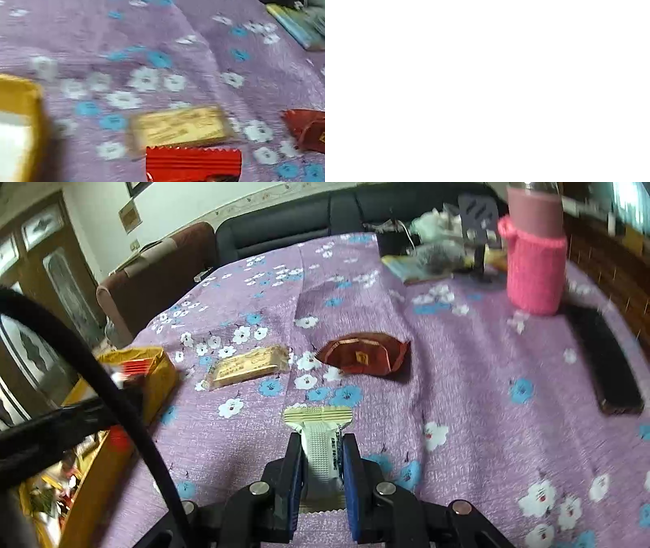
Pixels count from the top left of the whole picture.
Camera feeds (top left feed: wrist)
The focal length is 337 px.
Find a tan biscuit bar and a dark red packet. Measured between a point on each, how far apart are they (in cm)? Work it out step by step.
Tan biscuit bar: pixel (178, 123), depth ≈ 26.6 cm
Dark red packet: pixel (323, 136), depth ≈ 27.2 cm
Difference in the image plane ≈ 12.4 cm
Depth difference = 27.2 - 26.6 = 0.6 cm
Straight-line distance = √(difference in the image plane² + depth difference²) = √(12.4² + 0.6²) = 12.4 cm
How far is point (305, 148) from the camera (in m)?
0.281
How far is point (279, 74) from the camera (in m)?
0.348
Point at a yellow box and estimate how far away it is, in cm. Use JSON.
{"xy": [25, 97], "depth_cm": 21.5}
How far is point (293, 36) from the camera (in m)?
0.417
